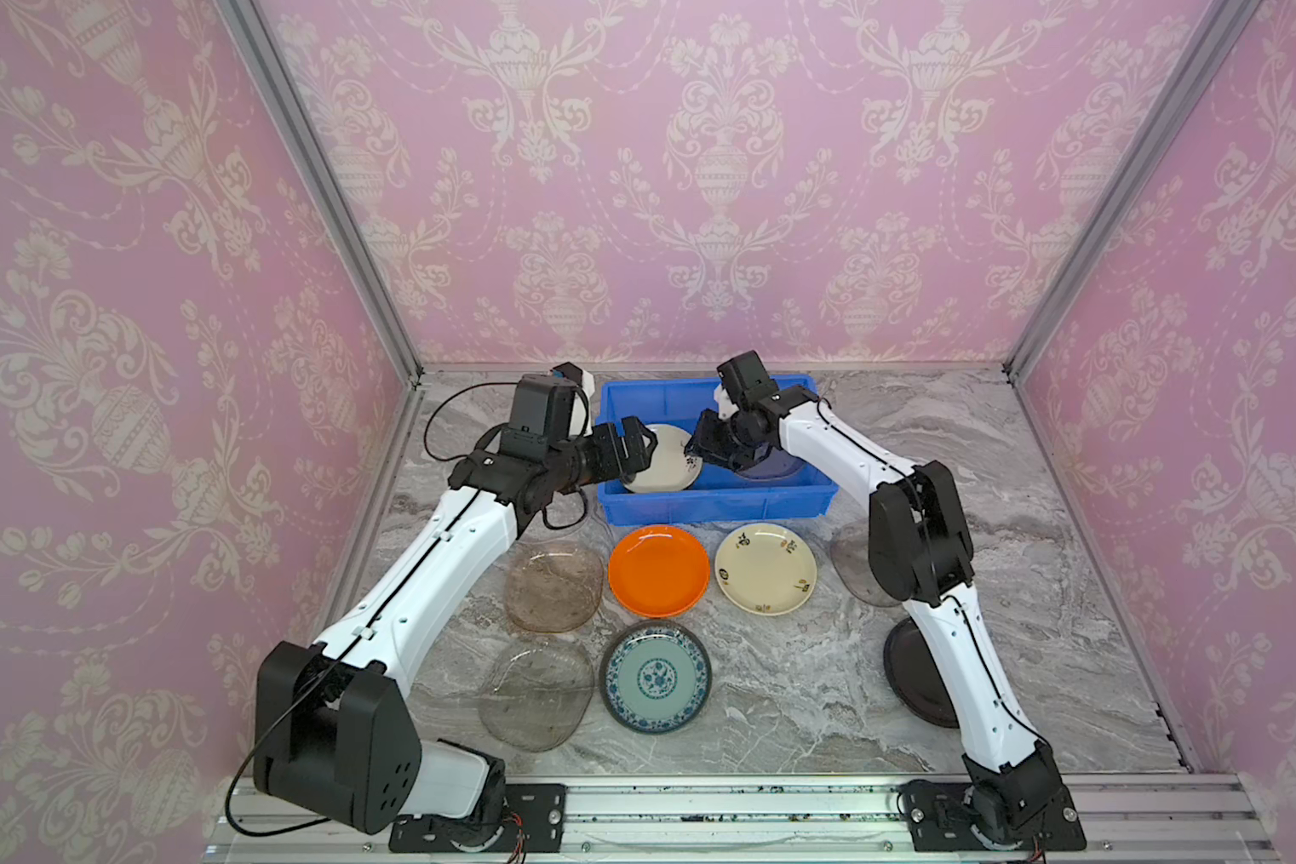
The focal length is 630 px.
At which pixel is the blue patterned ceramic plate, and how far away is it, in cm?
(656, 678), 85.8 cm
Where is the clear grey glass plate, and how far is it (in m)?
(531, 695), 0.848 m
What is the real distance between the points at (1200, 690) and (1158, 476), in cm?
29.1
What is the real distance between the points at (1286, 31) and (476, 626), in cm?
124.9
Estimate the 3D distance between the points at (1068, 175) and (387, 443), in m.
1.236
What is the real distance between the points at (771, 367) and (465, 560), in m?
0.849
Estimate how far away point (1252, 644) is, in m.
0.763
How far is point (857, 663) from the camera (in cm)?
87.4
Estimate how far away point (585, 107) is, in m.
0.888
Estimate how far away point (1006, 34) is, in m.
0.813
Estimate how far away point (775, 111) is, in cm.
89.1
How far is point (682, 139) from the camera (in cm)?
92.4
